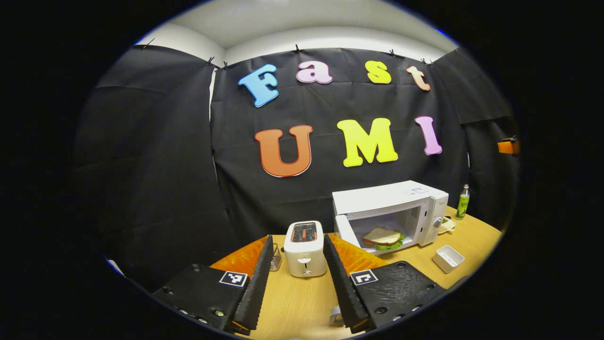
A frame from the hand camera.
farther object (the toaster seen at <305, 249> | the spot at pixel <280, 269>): the spot at pixel <280, 269>
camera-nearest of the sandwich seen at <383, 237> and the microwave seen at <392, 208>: the microwave
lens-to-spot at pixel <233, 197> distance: 30.3 inches
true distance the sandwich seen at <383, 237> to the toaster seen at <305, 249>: 11.7 inches
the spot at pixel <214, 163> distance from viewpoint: 28.5 inches
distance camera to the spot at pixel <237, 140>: 29.6 inches
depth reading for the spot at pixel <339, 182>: 30.5 inches
